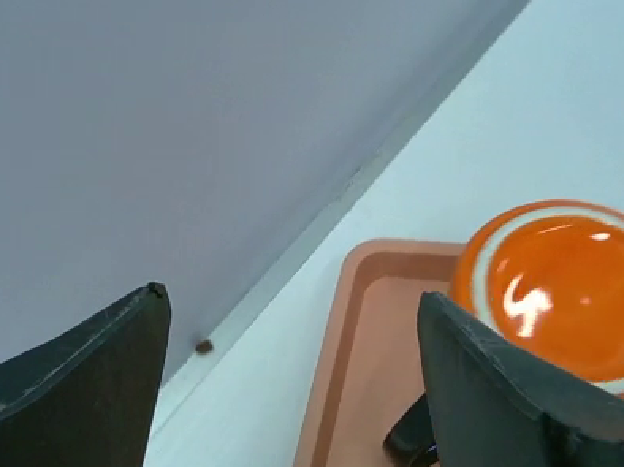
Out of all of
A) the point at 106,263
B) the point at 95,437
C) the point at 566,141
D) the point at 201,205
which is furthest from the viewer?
the point at 566,141

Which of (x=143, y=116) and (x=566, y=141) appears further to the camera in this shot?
(x=566, y=141)

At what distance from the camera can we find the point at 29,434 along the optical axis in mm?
79

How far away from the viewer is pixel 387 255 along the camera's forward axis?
0.30 meters

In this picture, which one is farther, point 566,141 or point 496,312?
point 566,141

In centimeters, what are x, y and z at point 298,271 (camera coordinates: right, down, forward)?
(-0.7, 2.1, 34.1)

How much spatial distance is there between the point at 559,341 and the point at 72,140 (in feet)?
0.57

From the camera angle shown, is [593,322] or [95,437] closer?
[95,437]

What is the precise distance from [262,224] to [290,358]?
0.07m

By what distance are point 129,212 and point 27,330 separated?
0.06 metres

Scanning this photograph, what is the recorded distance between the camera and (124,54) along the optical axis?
0.685 ft

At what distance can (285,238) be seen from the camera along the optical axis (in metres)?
0.37

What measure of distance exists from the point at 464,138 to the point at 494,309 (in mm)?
196

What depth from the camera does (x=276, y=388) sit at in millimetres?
305

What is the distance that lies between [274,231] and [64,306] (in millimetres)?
137

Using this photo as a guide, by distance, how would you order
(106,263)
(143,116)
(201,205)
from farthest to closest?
1. (201,205)
2. (106,263)
3. (143,116)

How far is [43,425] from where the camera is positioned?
83mm

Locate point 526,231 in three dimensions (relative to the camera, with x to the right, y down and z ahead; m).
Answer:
(0.075, -0.001, 0.218)

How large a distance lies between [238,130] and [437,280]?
12.3cm

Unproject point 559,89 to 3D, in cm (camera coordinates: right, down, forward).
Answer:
(15.7, -9.1, 39.2)

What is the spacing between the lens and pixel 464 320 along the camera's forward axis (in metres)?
0.12

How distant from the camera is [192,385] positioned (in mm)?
324

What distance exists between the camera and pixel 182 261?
0.30m
